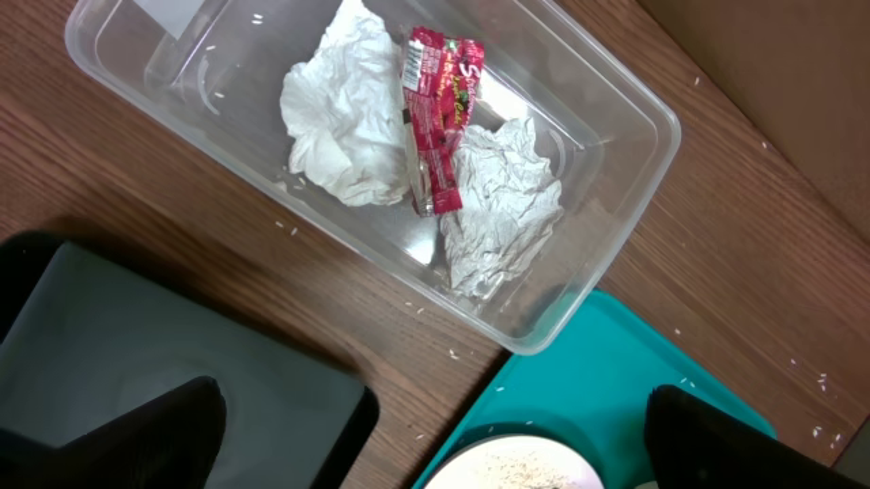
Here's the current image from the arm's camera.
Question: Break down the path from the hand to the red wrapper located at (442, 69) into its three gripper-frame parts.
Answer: right by 0.4 cm, up by 4.6 cm and forward by 27.8 cm

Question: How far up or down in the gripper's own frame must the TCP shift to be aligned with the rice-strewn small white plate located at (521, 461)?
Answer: down by 27.2 cm

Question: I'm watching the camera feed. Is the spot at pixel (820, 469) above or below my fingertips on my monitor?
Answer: below

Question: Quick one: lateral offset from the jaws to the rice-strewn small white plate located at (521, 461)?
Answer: right by 7.6 cm

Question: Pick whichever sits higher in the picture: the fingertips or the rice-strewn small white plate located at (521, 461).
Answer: the fingertips

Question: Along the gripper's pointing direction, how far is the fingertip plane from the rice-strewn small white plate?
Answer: 19.7 cm

